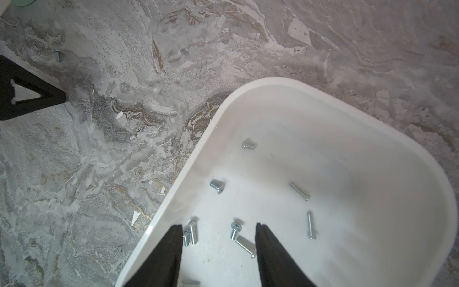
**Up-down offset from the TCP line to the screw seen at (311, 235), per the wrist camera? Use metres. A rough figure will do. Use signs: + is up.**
-0.07

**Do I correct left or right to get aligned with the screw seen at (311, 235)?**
right

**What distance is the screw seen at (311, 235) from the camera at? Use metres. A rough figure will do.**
0.17

